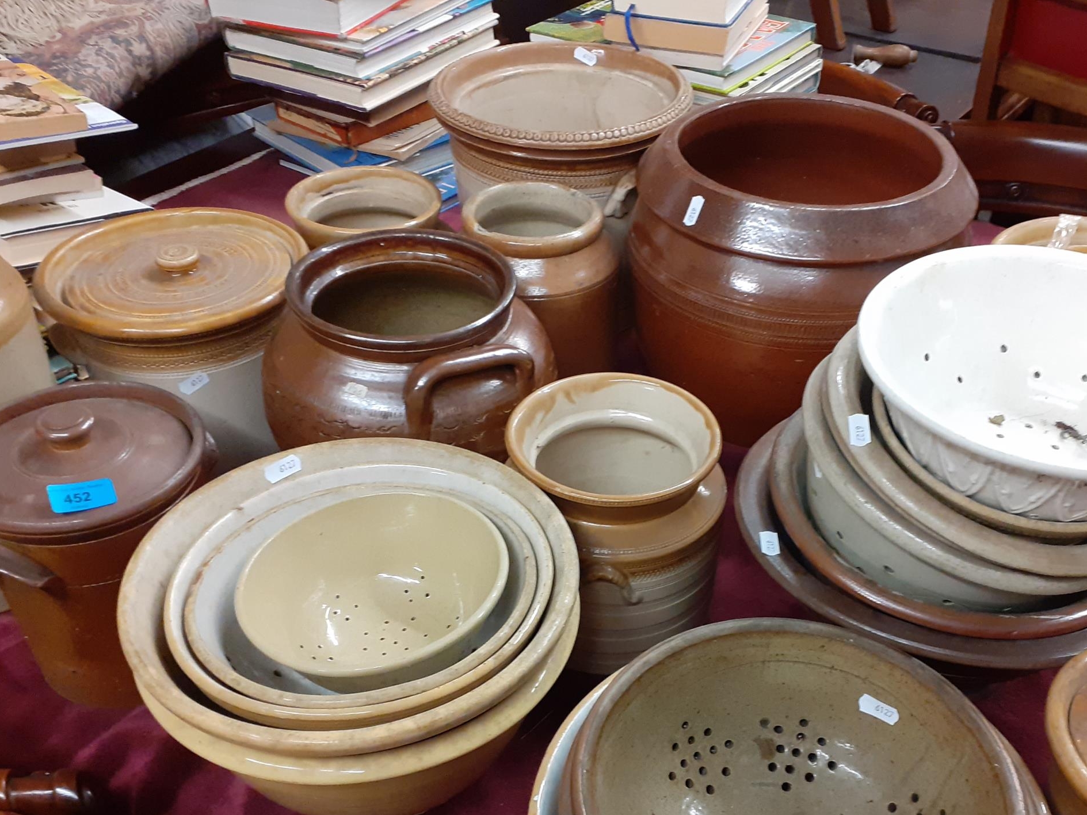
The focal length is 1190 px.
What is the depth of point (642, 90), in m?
1.152
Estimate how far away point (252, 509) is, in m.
0.751
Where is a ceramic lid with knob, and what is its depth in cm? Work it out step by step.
Position in the image: (169, 275)
Edge pixels: (37, 292), (304, 252)
Span in pixels = √((304 − 37)² + (292 − 252)²) = 270 px
Physical span ≈ 20.5 cm
Depth = focal length × physical span / span in pixels = 1190 × 20.5 / 270 = 90.4 cm
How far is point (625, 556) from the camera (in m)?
0.763
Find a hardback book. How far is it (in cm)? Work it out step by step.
Position in the image: (361, 86)
Edge pixels: (231, 75), (496, 43)
Span in pixels = √((496 − 231)² + (75 − 43)²) = 267 px
Physical span ≈ 29.7 cm
Depth = focal length × physical span / span in pixels = 1190 × 29.7 / 267 = 132.4 cm
